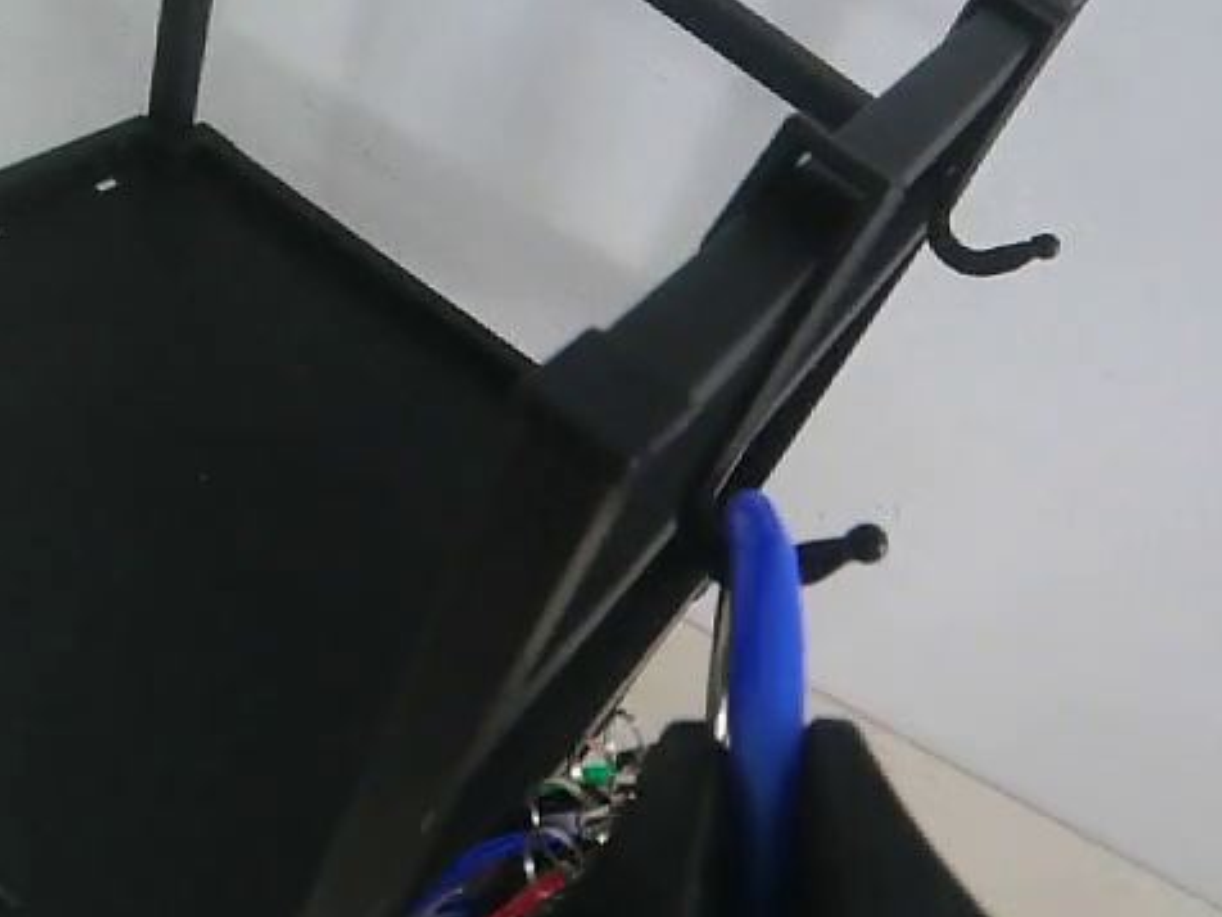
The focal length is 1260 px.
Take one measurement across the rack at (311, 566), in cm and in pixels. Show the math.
True span ≈ 24.6 cm
Edges: (124, 122), (677, 613)
Span in the image = √((677 - 124)² + (613 - 122)²) = 740 px
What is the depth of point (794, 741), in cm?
11.0
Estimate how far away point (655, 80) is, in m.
0.461
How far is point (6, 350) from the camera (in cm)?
35.0
